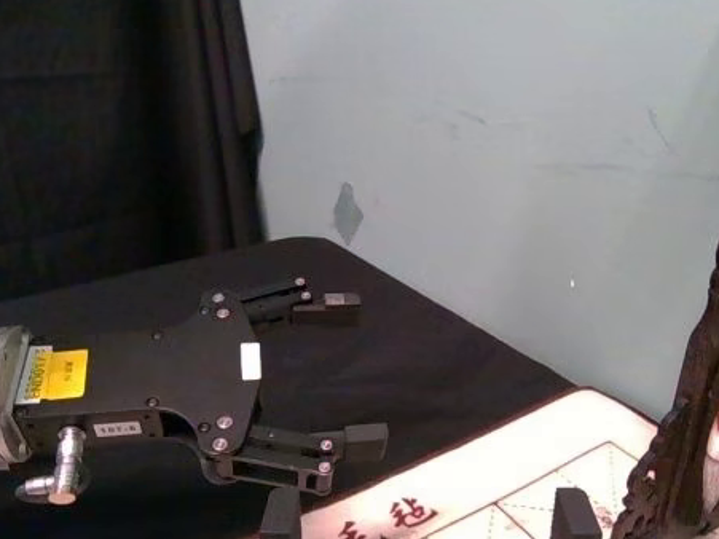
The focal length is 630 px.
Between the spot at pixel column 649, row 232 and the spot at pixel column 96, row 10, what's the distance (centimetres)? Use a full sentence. From the spot at pixel column 649, row 232 to the spot at pixel column 96, row 10 it is 71.4 centimeters.
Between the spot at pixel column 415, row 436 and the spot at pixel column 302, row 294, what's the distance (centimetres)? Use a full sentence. From the spot at pixel column 415, row 436 to the spot at pixel column 302, row 294 it is 17.0 centimeters.
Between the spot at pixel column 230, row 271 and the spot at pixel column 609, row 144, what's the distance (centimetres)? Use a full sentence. From the spot at pixel column 230, row 271 to the spot at pixel column 609, row 144 it is 44.7 centimeters.
